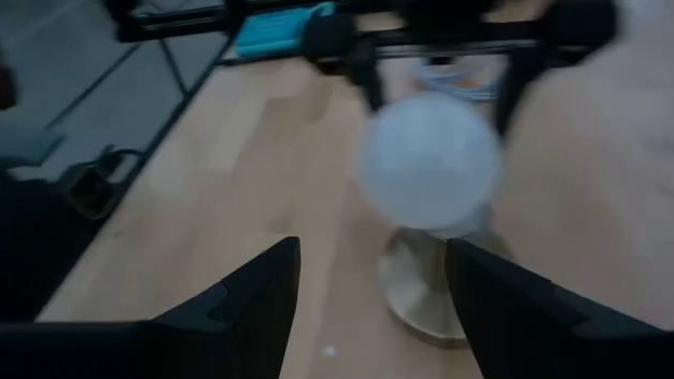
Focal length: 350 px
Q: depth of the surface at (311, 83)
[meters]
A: Close to 0.47 meters.
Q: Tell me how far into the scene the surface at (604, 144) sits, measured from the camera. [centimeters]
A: It's roughly 31 centimeters from the lens.
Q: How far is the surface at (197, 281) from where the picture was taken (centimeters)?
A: 29 centimeters, roughly.
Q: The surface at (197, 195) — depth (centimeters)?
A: The depth is 37 centimeters.
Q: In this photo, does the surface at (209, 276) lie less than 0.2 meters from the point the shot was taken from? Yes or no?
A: no
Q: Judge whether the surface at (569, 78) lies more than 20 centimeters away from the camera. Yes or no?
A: yes
